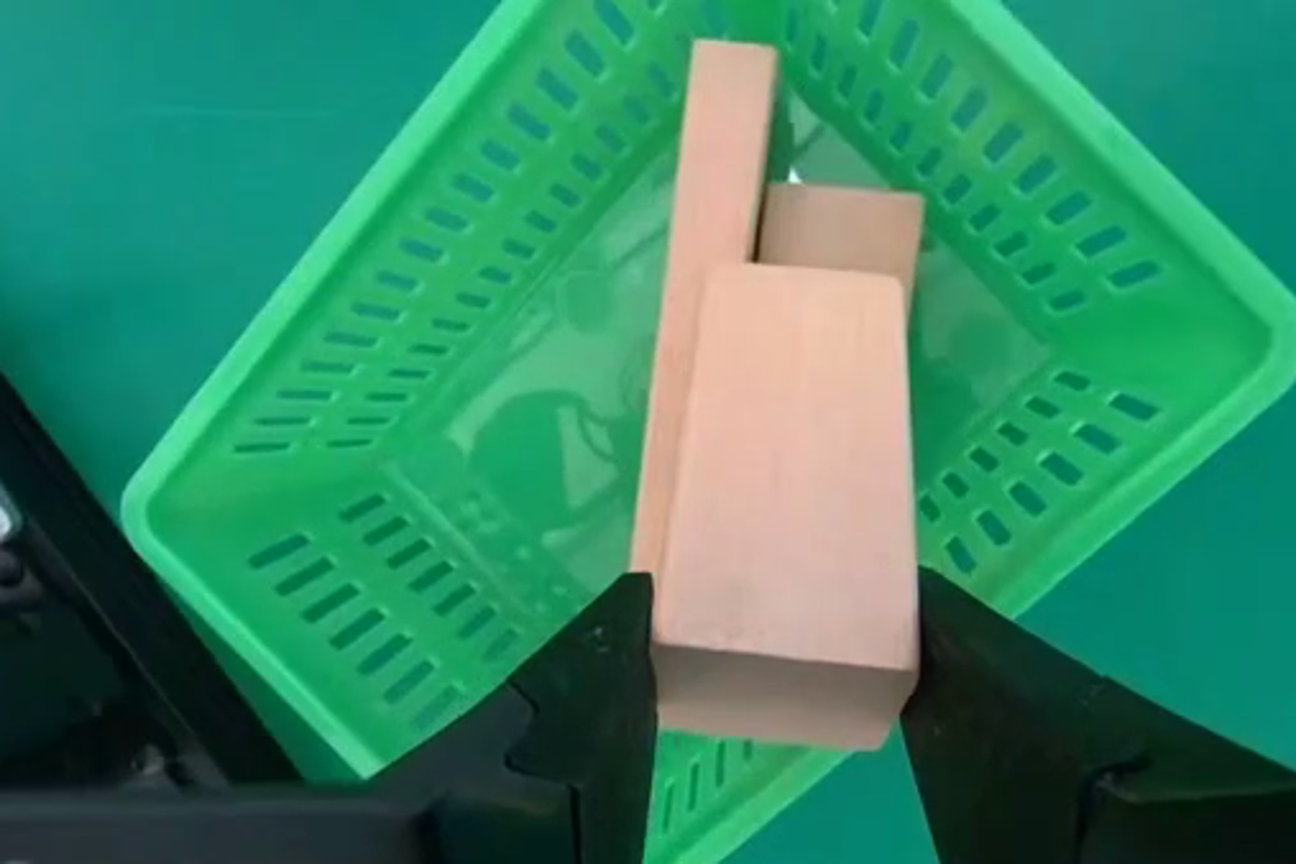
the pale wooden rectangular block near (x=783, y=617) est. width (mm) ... 29
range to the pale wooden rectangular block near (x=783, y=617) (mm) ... 93
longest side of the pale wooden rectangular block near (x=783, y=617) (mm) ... 67
